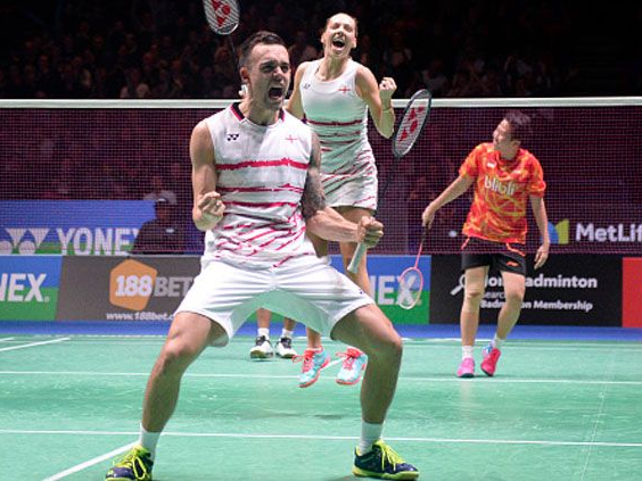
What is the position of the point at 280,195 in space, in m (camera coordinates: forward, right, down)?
(4.81, -0.17, -0.19)

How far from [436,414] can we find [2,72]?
14455 mm

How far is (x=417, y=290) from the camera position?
42.0ft

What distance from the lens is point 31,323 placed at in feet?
45.3

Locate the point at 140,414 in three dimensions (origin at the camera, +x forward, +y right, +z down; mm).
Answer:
(6600, -1049, 1013)

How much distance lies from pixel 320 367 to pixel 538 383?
172 cm

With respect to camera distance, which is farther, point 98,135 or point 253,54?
point 98,135

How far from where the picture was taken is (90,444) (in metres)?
5.54

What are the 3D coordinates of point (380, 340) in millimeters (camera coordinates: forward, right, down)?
(4585, 240, 403)

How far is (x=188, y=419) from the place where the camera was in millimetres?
6384

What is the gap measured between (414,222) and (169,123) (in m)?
3.55

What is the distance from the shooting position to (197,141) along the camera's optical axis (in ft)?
15.6

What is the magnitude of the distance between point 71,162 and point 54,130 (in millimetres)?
559

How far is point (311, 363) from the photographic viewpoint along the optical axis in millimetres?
7348

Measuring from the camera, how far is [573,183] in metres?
14.0

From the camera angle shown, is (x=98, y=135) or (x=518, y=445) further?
(x=98, y=135)

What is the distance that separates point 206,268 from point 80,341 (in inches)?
275

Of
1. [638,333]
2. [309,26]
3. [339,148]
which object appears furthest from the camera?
[309,26]

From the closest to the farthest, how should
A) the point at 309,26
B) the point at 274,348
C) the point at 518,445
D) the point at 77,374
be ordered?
the point at 518,445 → the point at 77,374 → the point at 274,348 → the point at 309,26

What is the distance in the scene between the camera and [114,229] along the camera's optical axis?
13815 mm

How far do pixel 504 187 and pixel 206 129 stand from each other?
4234mm

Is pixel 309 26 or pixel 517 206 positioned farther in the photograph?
pixel 309 26

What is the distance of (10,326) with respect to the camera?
1345cm
